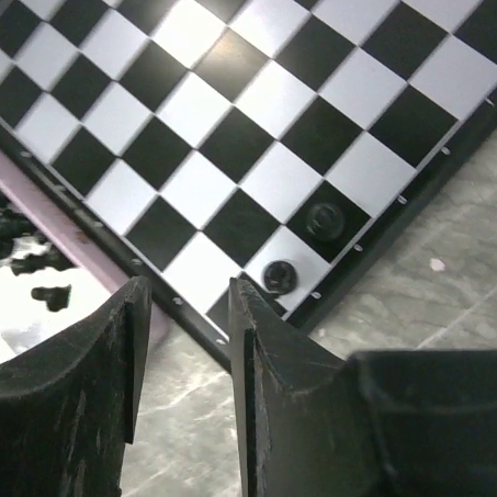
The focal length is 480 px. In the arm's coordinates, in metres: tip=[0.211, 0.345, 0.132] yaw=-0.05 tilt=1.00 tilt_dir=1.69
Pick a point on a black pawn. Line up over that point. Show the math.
Black pawn: at (281, 278)
Going straight down, the gripper lands at: (245, 287)
Offset right in the image ≈ 0.020 m
Offset up in the image ≈ 0.005 m
Image right, in the arm's axes = (cos(yaw), sin(yaw)) = (cos(-0.05), sin(-0.05)) = (0.999, -0.050)
Image up, in the arm's axes = (-sin(yaw), cos(yaw)) = (0.050, 0.999)
Move = offset right × image right + offset up × image up = 0.020 × (0.999, -0.050) + 0.005 × (0.050, 0.999) = (0.020, 0.004) m
New position = tip + move = (0.211, 0.345) + (0.020, 0.004) = (0.231, 0.349) m
Length of the move = √(0.020² + 0.004²) = 0.02040 m
Lined up to begin with (within 0.02 m)? 0.02040 ≥ 0.02, so no
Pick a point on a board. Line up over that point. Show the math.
Board: at (210, 101)
Going straight down, the gripper lands at: (245, 287)
Offset right in the image ≈ -0.018 m
Offset up in the image ≈ 0.101 m
Image right, in the arm's axes = (cos(yaw), sin(yaw)) = (cos(-0.05), sin(-0.05)) = (0.999, -0.050)
Image up, in the arm's axes = (-sin(yaw), cos(yaw)) = (0.050, 0.999)
Move = offset right × image right + offset up × image up = -0.018 × (0.999, -0.050) + 0.101 × (0.050, 0.999) = (-0.013, 0.102) m
New position = tip + move = (0.211, 0.345) + (-0.013, 0.102) = (0.198, 0.447) m
Length of the move = √((-0.013)² + 0.102²) = 0.103 m
Lined up to begin with (within 0.02 m)? 0.103 ≥ 0.02, so no
